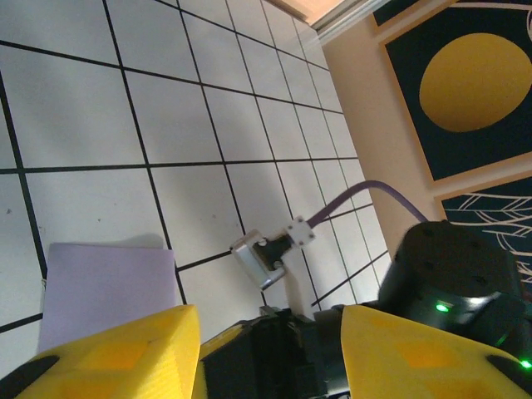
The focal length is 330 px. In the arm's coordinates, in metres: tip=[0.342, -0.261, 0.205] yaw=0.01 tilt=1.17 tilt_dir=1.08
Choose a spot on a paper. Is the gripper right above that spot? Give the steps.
Paper: at (102, 288)
Going straight down, the gripper lands at: (43, 346)
Offset right in the picture ≈ 0.028 m
Offset up in the picture ≈ 0.041 m
Picture right, in the arm's axes = (cos(yaw), sin(yaw)) = (cos(0.01), sin(0.01)) = (1.000, 0.010)
Picture up, in the arm's axes = (-sin(yaw), cos(yaw)) = (-0.010, 1.000)
Move = offset right × picture right + offset up × picture up = 0.028 × (1.000, 0.010) + 0.041 × (-0.010, 1.000) = (0.028, 0.041) m
New position = tip + move = (0.342, -0.261) + (0.028, 0.041) = (0.370, -0.220) m
Length of the move = √(0.028² + 0.041²) = 0.050 m
Lined up (within 0.02 m)? 0.050 ≥ 0.02, so no
